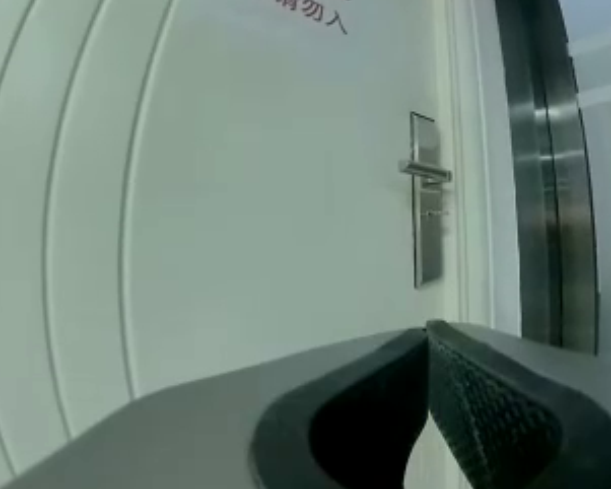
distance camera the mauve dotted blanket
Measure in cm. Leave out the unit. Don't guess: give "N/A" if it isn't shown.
N/A

what is distance of the lock plate to the camera
Measure in cm. Leave out the unit. Don't guess: give "N/A" if it isn't shown.
53.5

Which has the lower depth value, pixel (500,197) or pixel (224,1)?
pixel (224,1)

